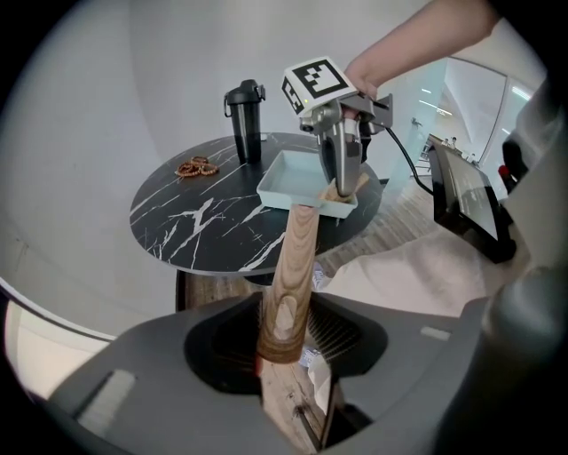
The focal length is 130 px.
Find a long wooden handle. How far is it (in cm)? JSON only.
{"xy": [287, 300], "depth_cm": 9.3}
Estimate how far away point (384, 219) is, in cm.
119.5
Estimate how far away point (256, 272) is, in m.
0.165
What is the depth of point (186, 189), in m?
0.281
